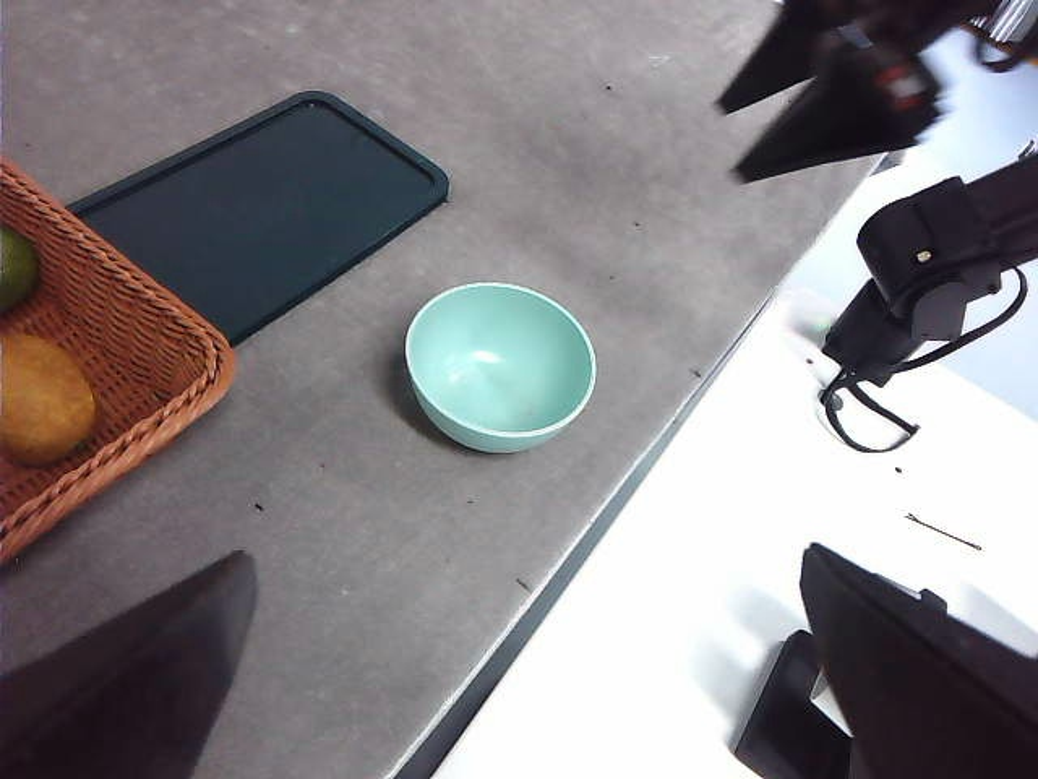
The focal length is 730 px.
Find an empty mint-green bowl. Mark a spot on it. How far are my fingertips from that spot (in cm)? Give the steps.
Where the fingertips would meet: pixel (537, 567), depth ≈ 12.3 cm
Empty mint-green bowl: pixel (498, 364), depth ≈ 51.8 cm
Forward = object depth - fingertip depth = 51.8 - 12.3 = 39.5 cm
Right of the fingertips ≈ -2.4 cm
Down from the fingertips ≈ -4.8 cm
Distance = √(forward² + right² + down²) = √(39.5² + (-2.4)² + (-4.8)²) = 39.9 cm
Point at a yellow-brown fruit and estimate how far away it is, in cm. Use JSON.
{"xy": [41, 398], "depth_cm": 37.6}
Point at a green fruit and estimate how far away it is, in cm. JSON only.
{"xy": [15, 270], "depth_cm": 42.5}
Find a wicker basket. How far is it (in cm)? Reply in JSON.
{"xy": [128, 325], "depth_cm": 43.0}
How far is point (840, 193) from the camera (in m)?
0.732
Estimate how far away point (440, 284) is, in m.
0.555
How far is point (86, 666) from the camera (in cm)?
8.6
